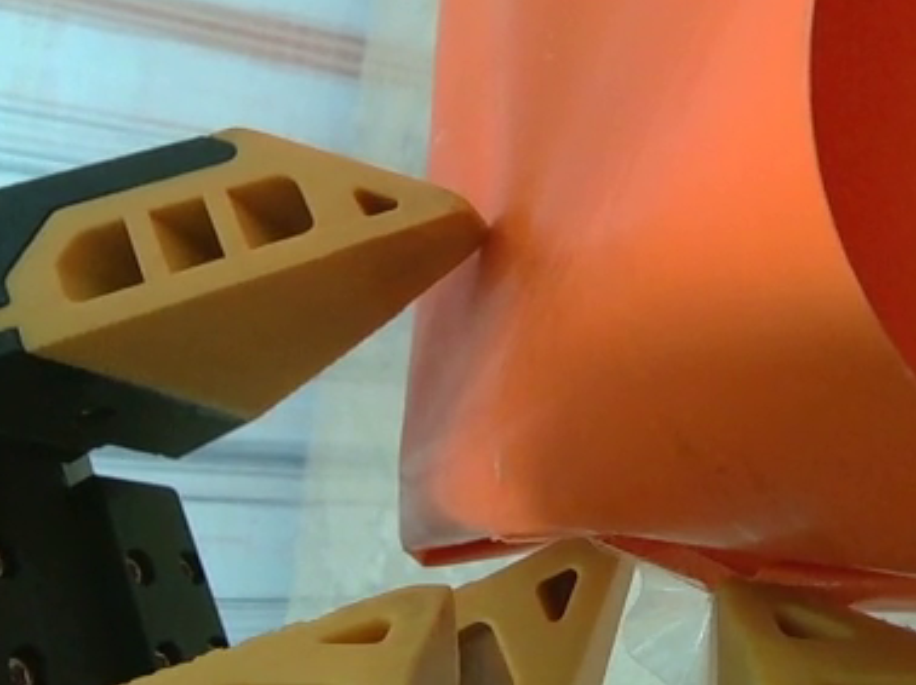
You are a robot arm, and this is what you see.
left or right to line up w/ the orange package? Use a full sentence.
The orange package is positioned to the gripper's right.

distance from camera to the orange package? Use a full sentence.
The depth at the orange package is 5.7 cm.

